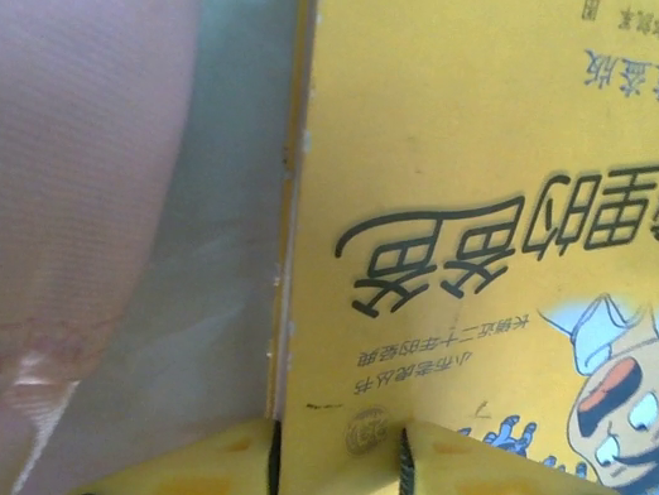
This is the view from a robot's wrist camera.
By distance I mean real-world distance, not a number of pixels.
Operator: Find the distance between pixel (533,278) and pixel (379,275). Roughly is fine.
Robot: ~3cm
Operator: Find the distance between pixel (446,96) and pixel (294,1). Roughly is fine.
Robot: ~3cm
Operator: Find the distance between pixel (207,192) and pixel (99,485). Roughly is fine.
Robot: ~4cm
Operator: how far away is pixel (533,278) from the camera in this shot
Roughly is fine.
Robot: I'd say 9cm.
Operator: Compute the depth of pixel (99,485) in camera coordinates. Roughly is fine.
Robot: 7cm, roughly.
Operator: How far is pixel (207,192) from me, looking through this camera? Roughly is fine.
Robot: Depth: 8cm.
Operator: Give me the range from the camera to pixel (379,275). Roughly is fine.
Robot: Its depth is about 8cm.
